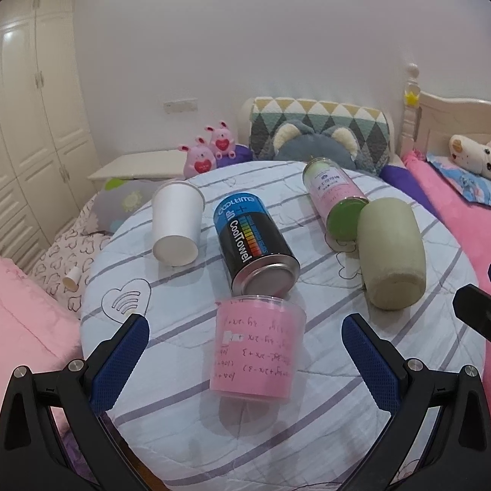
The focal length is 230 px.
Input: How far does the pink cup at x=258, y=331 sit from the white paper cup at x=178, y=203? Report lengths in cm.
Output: ~18.1 cm
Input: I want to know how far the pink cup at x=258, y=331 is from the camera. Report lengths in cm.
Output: It's about 13.9 cm away.
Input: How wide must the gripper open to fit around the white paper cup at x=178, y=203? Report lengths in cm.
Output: Around 5.6 cm across.
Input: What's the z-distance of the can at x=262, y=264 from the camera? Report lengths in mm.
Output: It's roughly 188 mm from the lens.
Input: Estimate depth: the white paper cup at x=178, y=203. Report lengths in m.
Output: Looks like 0.260 m.
